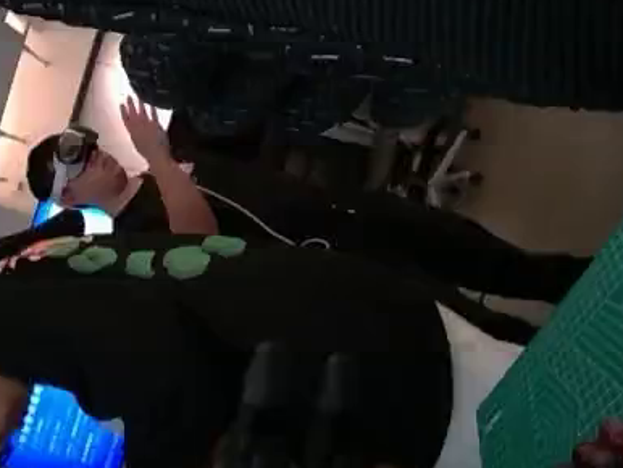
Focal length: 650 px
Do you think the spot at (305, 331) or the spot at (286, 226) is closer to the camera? The spot at (305, 331), it seems.
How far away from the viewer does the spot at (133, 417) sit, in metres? Somewhere near 0.663 meters.
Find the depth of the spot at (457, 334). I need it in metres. Its depth is about 0.751 meters.
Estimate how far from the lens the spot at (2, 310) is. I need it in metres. 0.701 meters or so.
